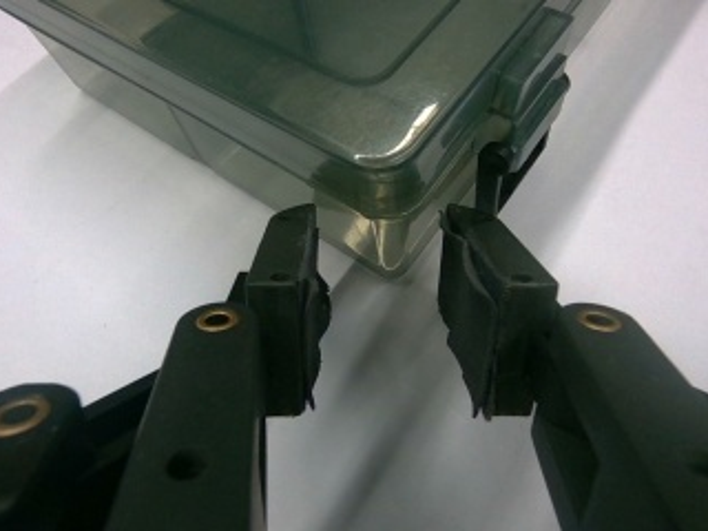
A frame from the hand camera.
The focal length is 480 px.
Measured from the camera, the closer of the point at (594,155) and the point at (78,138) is the point at (594,155).
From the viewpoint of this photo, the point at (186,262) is 12.0 centimetres away.
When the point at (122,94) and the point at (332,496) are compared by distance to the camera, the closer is the point at (332,496).
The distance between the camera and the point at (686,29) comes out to 14.0 centimetres.
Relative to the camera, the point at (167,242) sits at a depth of 12.4 centimetres.
